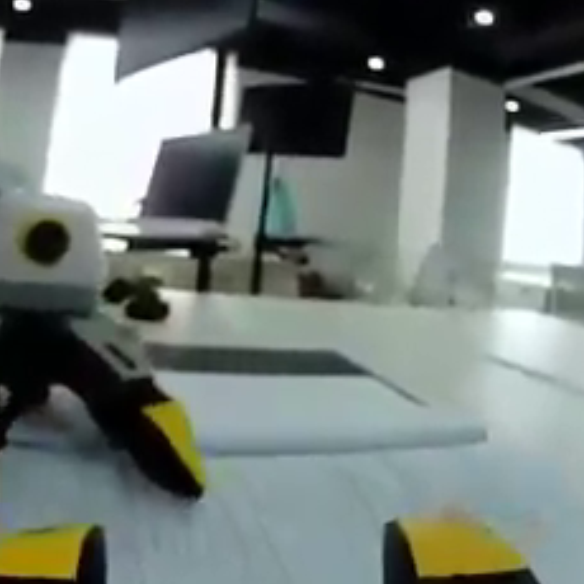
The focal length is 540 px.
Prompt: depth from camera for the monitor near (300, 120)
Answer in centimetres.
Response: The monitor near (300, 120) appears at a camera distance of 229.4 centimetres.

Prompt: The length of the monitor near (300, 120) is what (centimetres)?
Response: In real life, the monitor near (300, 120) is about 48.1 centimetres long.

